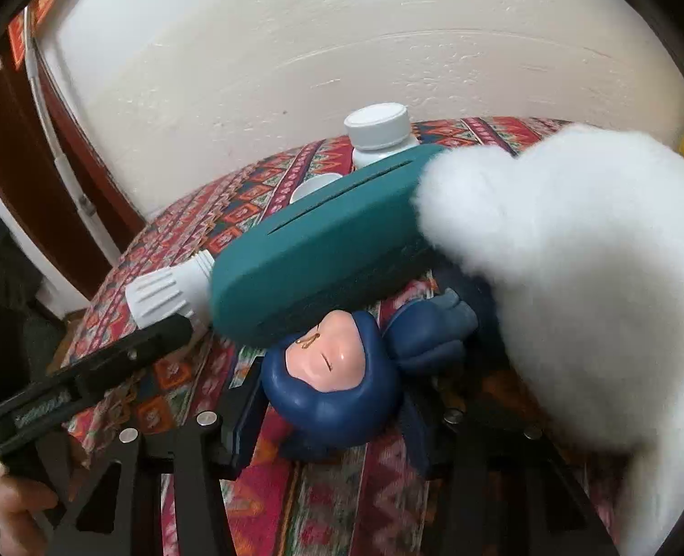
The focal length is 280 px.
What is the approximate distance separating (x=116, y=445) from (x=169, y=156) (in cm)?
62.1

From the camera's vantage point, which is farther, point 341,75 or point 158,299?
point 341,75

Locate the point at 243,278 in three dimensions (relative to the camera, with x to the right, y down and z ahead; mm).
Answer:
(-42, 0, 114)

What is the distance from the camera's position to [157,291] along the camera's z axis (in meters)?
0.154

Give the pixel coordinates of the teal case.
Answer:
(319,253)

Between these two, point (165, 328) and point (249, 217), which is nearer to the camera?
point (165, 328)

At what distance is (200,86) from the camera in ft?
1.217

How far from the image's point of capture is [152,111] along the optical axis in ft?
1.315

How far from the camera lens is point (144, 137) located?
1.470 ft

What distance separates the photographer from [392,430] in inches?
4.44

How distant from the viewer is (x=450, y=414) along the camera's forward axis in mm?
75

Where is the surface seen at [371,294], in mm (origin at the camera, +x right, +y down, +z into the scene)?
(16, 9, 147)

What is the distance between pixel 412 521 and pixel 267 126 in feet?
1.759

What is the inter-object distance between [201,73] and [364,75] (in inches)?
11.23

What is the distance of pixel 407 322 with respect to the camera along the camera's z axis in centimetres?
10.7

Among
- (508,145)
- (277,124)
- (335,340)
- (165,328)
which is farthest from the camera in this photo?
(277,124)

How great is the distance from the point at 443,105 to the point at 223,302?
0.435 meters

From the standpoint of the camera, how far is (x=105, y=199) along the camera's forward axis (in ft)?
1.731
